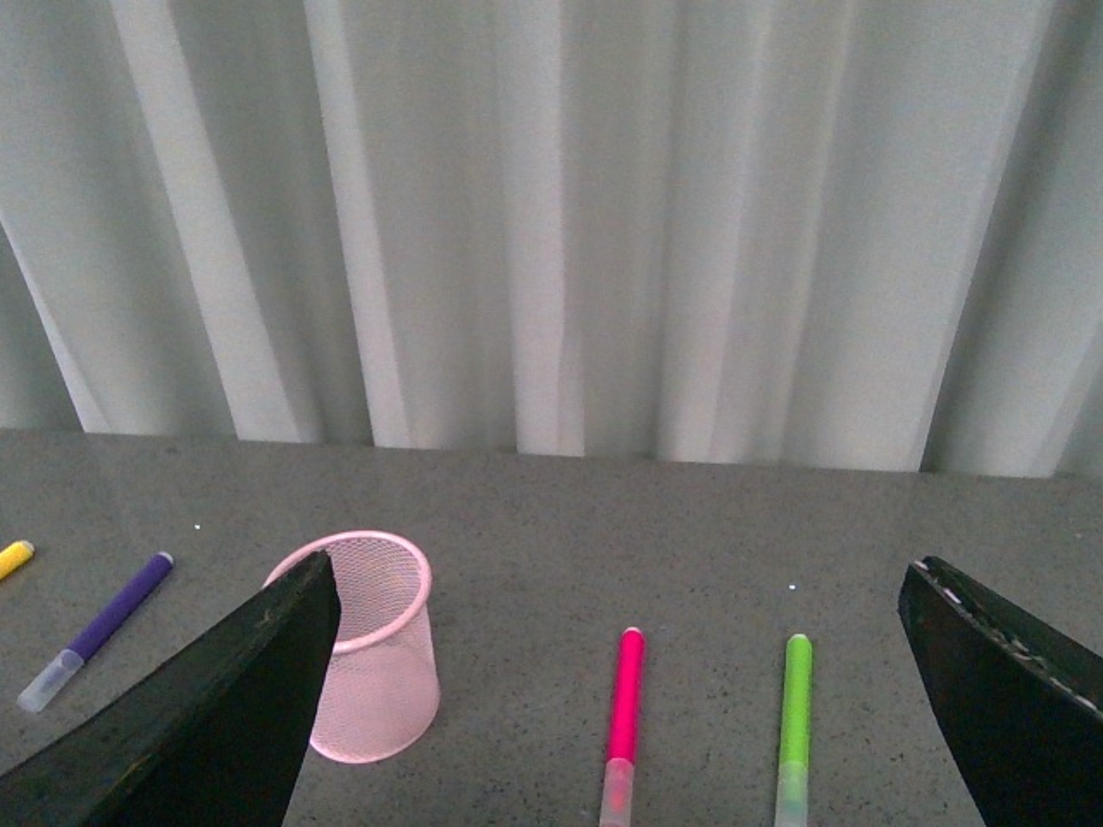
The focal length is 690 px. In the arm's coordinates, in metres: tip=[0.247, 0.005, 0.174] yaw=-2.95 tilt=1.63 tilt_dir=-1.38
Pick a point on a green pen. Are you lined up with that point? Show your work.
Green pen: at (793, 726)
Going straight down, the gripper lands: below the picture
Offset right in the picture ≈ 0.120 m
Offset up in the picture ≈ 0.187 m
Picture right, in the arm's axes = (cos(yaw), sin(yaw)) = (cos(-2.95), sin(-2.95)) = (-0.982, -0.190)
Picture up, in the arm's axes = (-sin(yaw), cos(yaw)) = (0.190, -0.982)
Move = offset right * picture right + offset up * picture up = 0.120 * (-0.982, -0.190) + 0.187 * (0.190, -0.982) = (-0.082, -0.206) m
Goal = tip + move = (0.247, 0.005) + (-0.082, -0.206) = (0.165, -0.201) m
Length of the move = sqrt((-0.082)^2 + (-0.206)^2) = 0.222 m
Lined up (within 0.02 m)? 0.222 >= 0.02, so no
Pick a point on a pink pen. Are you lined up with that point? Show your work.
Pink pen: at (623, 721)
Going straight down, the gripper lands: below the picture
Offset right in the picture ≈ 0.024 m
Offset up in the picture ≈ 0.193 m
Picture right, in the arm's axes = (cos(yaw), sin(yaw)) = (cos(-2.95), sin(-2.95)) = (-0.982, -0.190)
Picture up, in the arm's axes = (-sin(yaw), cos(yaw)) = (0.190, -0.982)
Move = offset right * picture right + offset up * picture up = 0.024 * (-0.982, -0.190) + 0.193 * (0.190, -0.982) = (0.013, -0.194) m
Goal = tip + move = (0.247, 0.005) + (0.013, -0.194) = (0.260, -0.189) m
Length of the move = sqrt(0.013^2 + (-0.194)^2) = 0.194 m
Lined up (within 0.02 m)? 0.194 >= 0.02, so no
